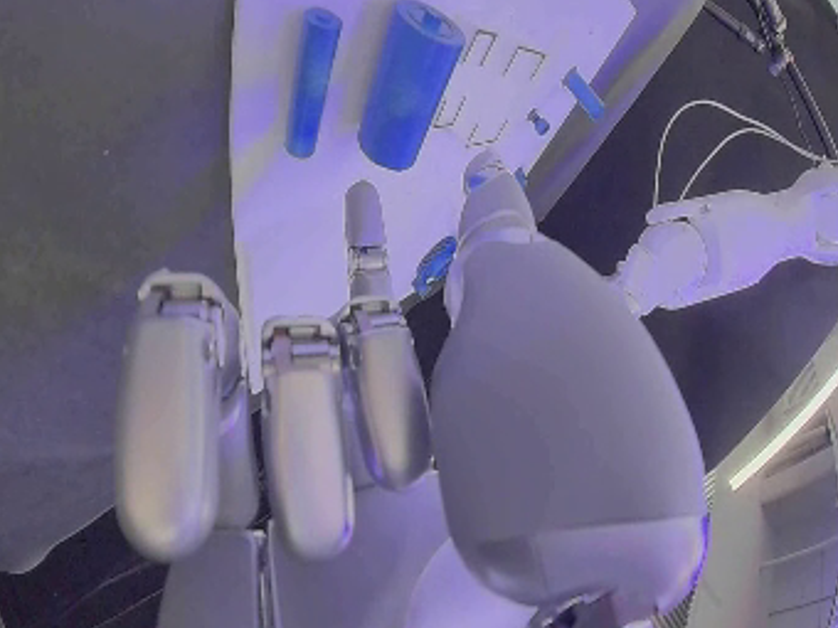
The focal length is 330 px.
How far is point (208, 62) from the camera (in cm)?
9.0
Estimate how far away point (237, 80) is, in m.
0.099
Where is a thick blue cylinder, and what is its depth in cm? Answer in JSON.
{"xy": [420, 52], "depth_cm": 12.1}
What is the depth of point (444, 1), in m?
0.137
